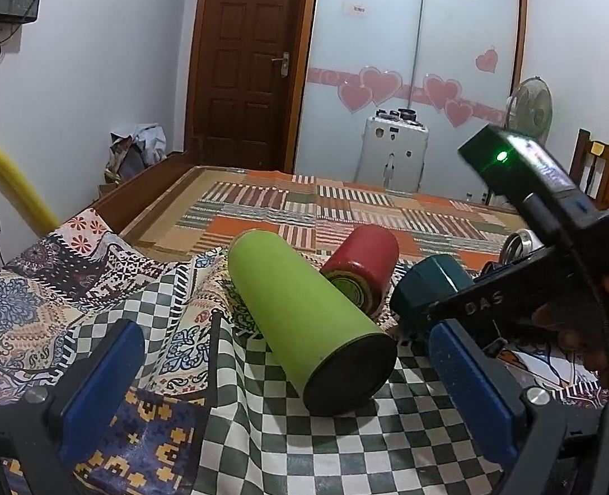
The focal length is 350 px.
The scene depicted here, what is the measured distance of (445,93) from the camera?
6.512 feet

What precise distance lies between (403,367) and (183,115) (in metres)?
2.84

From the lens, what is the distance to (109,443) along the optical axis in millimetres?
137

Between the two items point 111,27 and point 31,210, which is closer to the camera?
point 31,210

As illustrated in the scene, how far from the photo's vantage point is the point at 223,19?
224.8 cm

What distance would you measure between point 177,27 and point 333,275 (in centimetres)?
273.4

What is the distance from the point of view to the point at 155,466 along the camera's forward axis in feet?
0.46

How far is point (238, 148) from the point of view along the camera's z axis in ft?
8.93

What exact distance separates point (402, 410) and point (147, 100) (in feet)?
7.86

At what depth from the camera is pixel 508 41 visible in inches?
69.96

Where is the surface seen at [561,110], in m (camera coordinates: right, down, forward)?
(1.537, -0.771, 1.496)

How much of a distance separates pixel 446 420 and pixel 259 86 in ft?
8.92

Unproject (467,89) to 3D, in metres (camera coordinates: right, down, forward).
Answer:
(1.114, -1.037, 1.963)

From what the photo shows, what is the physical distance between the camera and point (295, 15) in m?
2.24

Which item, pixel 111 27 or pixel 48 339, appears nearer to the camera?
pixel 48 339

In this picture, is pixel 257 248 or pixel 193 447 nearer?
pixel 193 447

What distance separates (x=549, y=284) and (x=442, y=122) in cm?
226.6

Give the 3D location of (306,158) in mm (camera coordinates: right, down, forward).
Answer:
(15, -583, 2206)

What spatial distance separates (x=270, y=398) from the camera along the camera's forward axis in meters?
0.21

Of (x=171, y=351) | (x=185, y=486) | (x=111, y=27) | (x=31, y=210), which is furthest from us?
(x=111, y=27)

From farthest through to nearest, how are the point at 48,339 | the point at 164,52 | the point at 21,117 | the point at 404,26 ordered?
the point at 164,52 > the point at 404,26 > the point at 21,117 > the point at 48,339

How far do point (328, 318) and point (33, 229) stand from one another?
1.41 meters

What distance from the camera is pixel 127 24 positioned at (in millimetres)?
1436
